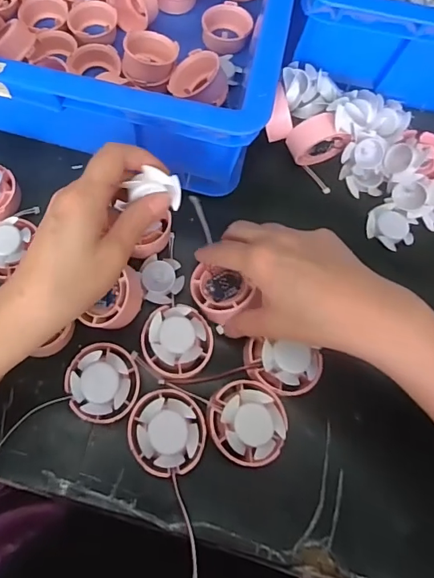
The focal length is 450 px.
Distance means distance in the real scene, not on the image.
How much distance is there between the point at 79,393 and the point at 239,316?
128mm

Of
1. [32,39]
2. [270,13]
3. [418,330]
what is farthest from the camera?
[32,39]

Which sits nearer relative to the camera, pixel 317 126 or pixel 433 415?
pixel 433 415

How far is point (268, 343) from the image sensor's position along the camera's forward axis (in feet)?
1.151

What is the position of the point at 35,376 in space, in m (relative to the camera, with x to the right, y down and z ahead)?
(-0.147, 0.067, 0.358)

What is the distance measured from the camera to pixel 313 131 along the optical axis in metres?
0.398

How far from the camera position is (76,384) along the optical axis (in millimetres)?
326

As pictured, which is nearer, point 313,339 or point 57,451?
point 313,339

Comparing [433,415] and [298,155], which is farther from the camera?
[298,155]

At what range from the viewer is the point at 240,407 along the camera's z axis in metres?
0.335

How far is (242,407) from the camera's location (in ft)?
1.099

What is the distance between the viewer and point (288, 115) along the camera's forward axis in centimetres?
39.2

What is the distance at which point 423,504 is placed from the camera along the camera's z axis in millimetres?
379

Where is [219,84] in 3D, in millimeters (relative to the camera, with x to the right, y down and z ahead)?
(2, -193, 394)

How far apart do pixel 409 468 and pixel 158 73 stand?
382mm

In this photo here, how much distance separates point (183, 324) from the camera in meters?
0.344

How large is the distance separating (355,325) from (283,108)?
204mm

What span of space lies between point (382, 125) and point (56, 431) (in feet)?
1.258

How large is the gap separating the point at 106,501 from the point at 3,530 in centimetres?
19.8

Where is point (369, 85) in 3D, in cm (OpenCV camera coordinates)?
(14.8, -20.4, 43.7)

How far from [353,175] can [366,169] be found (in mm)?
15

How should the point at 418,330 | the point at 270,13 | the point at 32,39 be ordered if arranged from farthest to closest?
the point at 32,39, the point at 270,13, the point at 418,330

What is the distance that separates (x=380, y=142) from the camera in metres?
0.421
